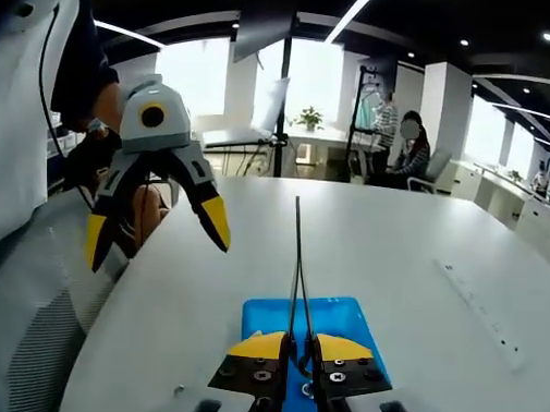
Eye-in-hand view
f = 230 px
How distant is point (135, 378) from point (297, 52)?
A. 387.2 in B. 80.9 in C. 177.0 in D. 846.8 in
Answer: C
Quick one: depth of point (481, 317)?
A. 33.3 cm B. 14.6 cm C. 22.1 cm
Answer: C
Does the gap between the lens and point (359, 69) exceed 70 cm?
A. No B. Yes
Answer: B
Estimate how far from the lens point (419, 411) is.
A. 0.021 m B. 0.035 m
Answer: B
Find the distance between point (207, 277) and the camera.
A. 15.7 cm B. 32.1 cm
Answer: B
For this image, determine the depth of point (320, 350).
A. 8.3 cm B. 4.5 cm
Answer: A
